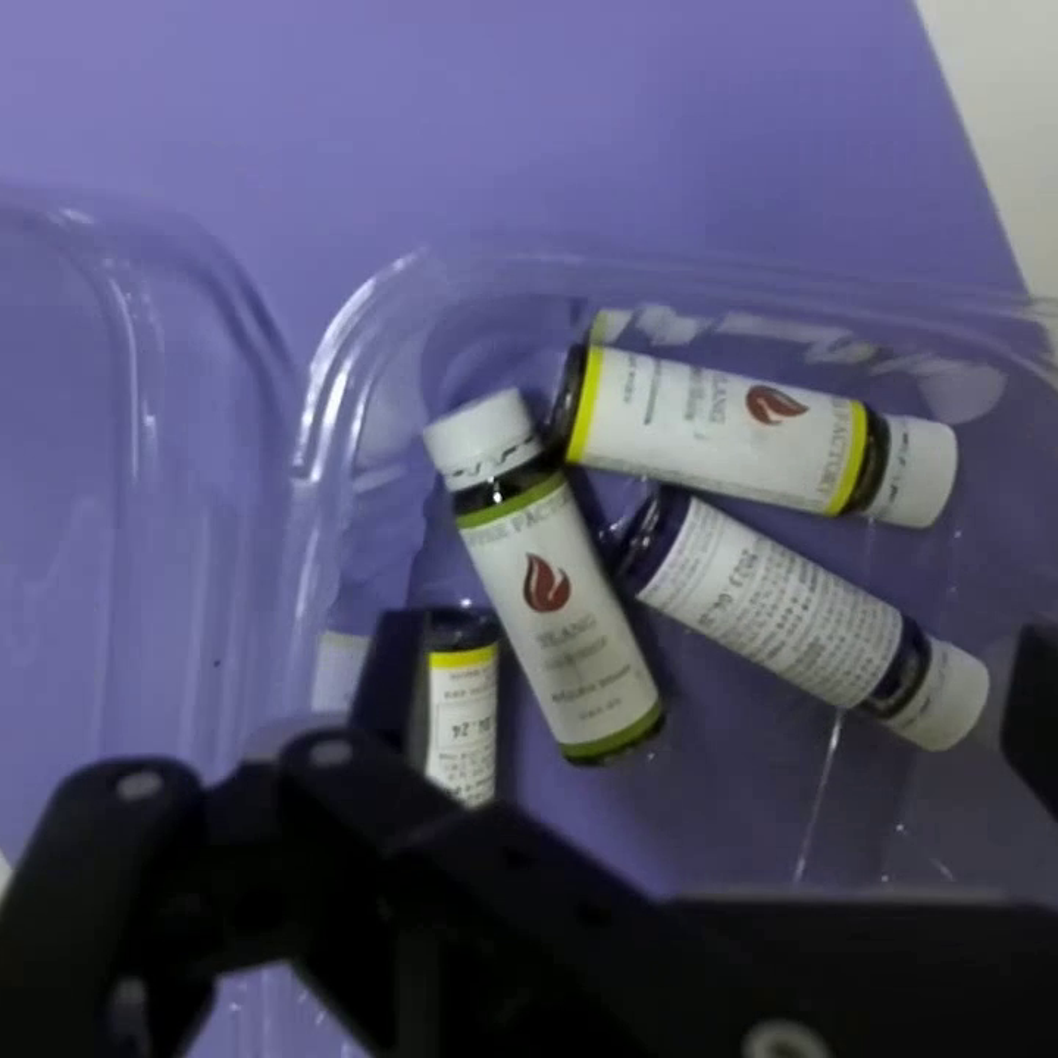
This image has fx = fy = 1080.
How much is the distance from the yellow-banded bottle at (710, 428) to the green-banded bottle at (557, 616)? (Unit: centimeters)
The distance of the yellow-banded bottle at (710, 428) from the green-banded bottle at (557, 616) is about 4.8 cm.
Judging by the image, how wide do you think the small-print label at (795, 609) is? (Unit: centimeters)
The small-print label at (795, 609) is approximately 2.3 cm in width.
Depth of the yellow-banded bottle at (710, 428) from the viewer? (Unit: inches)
The yellow-banded bottle at (710, 428) is at a depth of 8.2 in.
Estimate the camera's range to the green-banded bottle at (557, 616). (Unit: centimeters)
Seen from the camera, the green-banded bottle at (557, 616) lies at a depth of 21.8 cm.
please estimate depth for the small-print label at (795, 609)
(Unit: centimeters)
The depth of the small-print label at (795, 609) is 21.5 cm.
